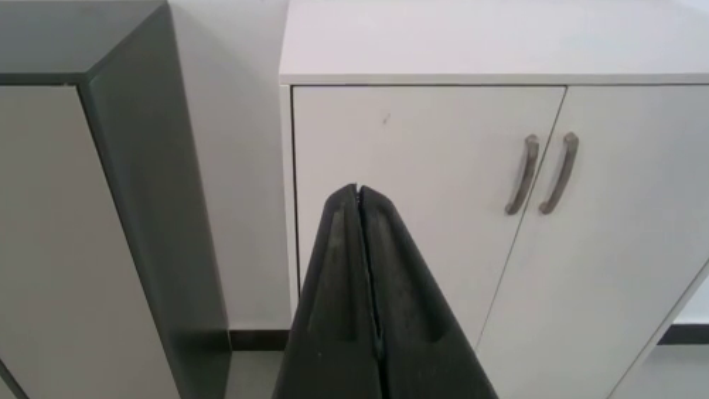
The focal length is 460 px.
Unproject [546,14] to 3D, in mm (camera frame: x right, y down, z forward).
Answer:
(218, -210, 554)

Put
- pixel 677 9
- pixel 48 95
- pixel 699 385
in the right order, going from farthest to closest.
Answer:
pixel 699 385 > pixel 677 9 > pixel 48 95

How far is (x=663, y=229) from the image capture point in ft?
1.74

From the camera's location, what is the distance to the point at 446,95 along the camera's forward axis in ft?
1.34

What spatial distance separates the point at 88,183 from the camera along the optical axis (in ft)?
1.41

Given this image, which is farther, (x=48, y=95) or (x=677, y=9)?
(x=677, y=9)

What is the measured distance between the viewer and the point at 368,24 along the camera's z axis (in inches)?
19.85

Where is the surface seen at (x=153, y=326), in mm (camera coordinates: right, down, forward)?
(-251, 158, 555)

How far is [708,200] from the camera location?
0.51 metres

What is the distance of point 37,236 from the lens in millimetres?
462

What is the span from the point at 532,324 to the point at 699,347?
689mm

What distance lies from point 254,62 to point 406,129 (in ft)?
1.03

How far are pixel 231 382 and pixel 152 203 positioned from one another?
54.3cm

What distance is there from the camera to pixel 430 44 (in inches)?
18.04

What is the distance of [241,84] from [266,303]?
0.46 meters

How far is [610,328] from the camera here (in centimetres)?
63.3

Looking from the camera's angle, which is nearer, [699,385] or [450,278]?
[450,278]
